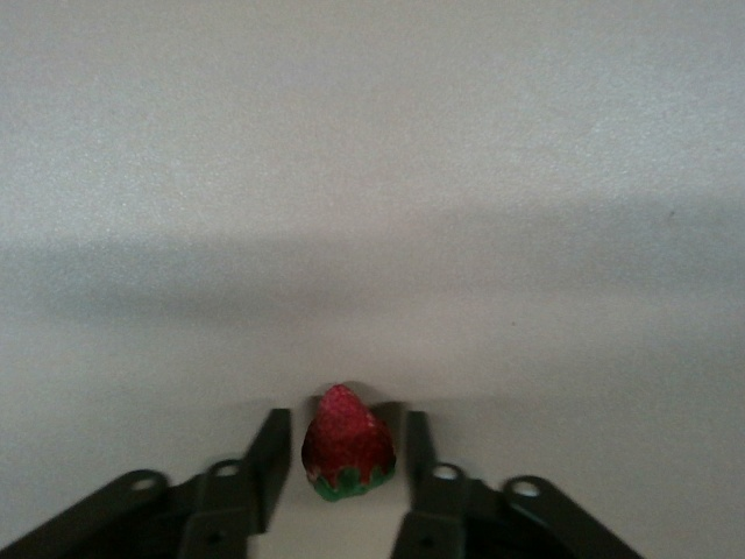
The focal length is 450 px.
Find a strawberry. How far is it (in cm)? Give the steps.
Location: (347, 444)
Edge pixels: (312, 420), (379, 484)
Size in the image = √((379 - 312)² + (484 - 420)²) = 93 px
Real size ≈ 3.0 cm
Distance = focal length × real size / size in the image = 450 × 3.0 / 93 = 14.5 cm
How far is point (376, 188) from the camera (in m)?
0.15
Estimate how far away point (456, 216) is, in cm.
15.3
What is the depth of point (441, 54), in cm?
14.6
